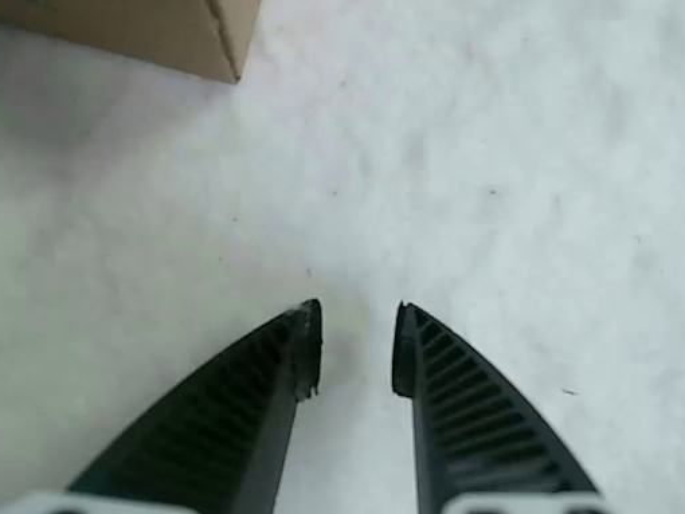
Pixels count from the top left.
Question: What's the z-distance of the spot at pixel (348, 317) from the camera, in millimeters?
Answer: Roughly 176mm from the viewpoint.

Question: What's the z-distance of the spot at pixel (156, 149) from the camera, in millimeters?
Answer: Roughly 172mm from the viewpoint.

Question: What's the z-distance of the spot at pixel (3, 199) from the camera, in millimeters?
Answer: Roughly 164mm from the viewpoint.

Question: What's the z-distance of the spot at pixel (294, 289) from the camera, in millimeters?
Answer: Roughly 174mm from the viewpoint.

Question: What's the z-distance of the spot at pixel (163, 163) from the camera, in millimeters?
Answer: Roughly 172mm from the viewpoint.

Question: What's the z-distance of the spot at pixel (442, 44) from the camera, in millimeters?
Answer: Roughly 187mm from the viewpoint.

